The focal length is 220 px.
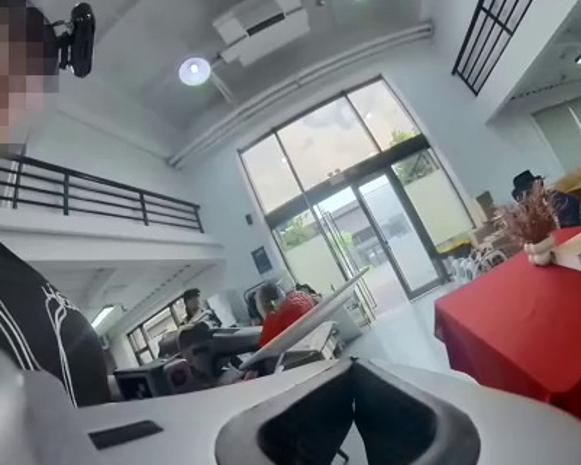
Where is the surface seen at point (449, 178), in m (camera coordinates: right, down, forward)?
(2.816, -1.067, 3.245)

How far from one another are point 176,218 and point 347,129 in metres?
3.619

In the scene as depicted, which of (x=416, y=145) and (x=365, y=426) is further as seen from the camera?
(x=416, y=145)

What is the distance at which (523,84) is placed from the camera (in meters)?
2.002

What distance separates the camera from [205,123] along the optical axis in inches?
176.49

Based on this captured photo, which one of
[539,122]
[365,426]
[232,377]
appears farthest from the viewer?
[539,122]

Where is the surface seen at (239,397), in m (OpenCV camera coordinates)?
(-0.023, 0.061, 0.073)

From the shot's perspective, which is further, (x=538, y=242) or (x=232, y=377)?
(x=538, y=242)

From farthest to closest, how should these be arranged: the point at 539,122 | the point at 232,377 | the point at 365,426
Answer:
the point at 539,122 > the point at 232,377 > the point at 365,426

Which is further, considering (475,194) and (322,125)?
(322,125)

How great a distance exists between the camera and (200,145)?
14.617 feet

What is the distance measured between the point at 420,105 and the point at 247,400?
4748 millimetres

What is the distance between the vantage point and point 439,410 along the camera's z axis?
4.5 centimetres

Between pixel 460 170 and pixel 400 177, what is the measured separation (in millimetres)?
1087

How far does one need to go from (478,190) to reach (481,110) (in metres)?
1.620

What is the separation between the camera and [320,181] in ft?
13.579

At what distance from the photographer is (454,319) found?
49.2cm

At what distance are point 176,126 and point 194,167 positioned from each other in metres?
0.998

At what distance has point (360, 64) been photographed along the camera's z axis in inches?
150.65

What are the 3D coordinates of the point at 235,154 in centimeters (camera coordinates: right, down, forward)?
(-117.8, -161.1, 461.7)

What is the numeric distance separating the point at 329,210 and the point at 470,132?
302.8 cm

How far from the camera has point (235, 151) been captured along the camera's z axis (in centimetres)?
462.8

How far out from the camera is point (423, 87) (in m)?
3.340
